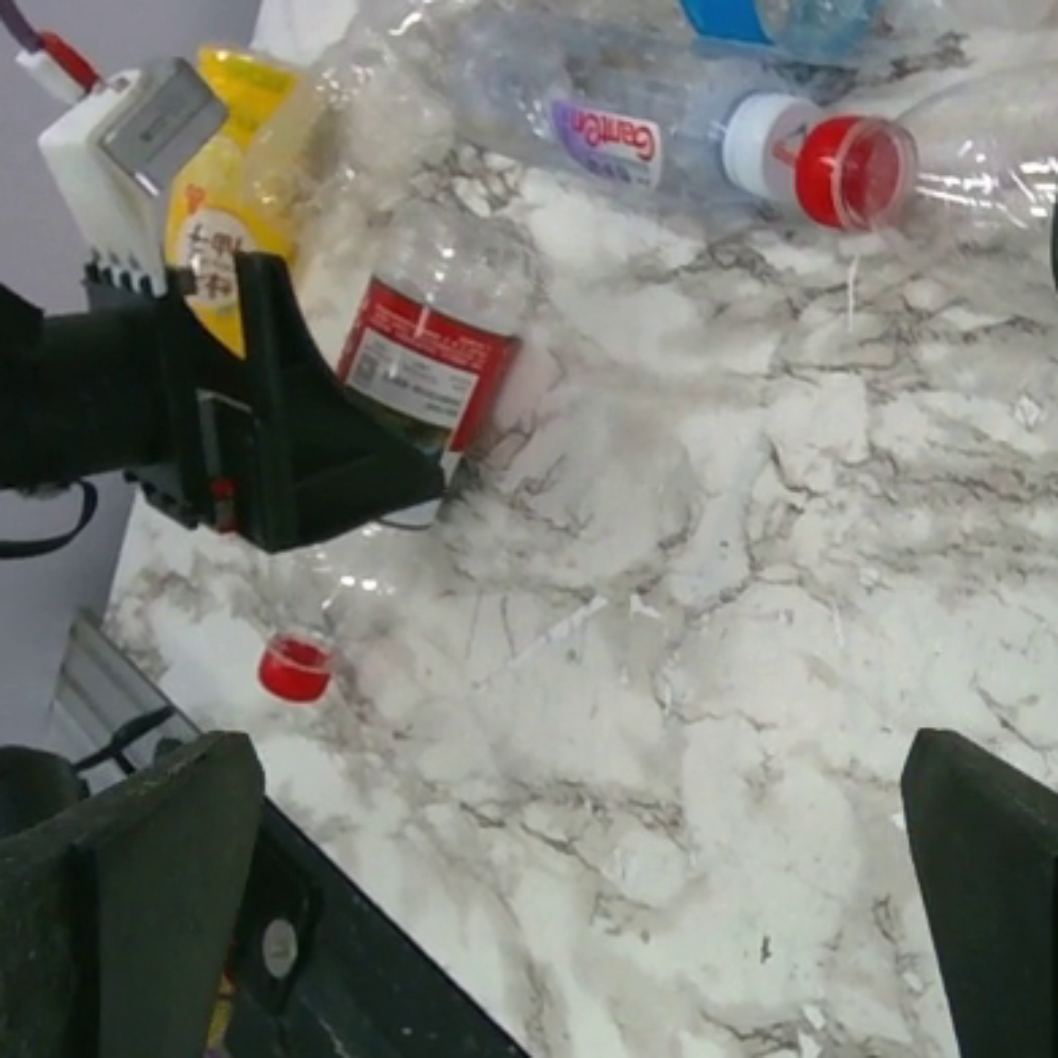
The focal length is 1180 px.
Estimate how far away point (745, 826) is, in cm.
38.7
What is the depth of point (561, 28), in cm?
46.8
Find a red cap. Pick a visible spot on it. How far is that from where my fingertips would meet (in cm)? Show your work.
Where the fingertips would meet: pixel (574, 751), depth ≈ 14.9 cm
Red cap: pixel (853, 166), depth ≈ 33.2 cm
Ahead = object depth - fingertip depth = 33.2 - 14.9 = 18.3 cm
Right of the fingertips ≈ 7.1 cm
Down from the fingertips ≈ -14.3 cm
Total distance = √(ahead² + right² + down²) = √(18.3² + 7.1² + (-14.3)²) = 24.3 cm
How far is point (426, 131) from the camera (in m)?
0.579
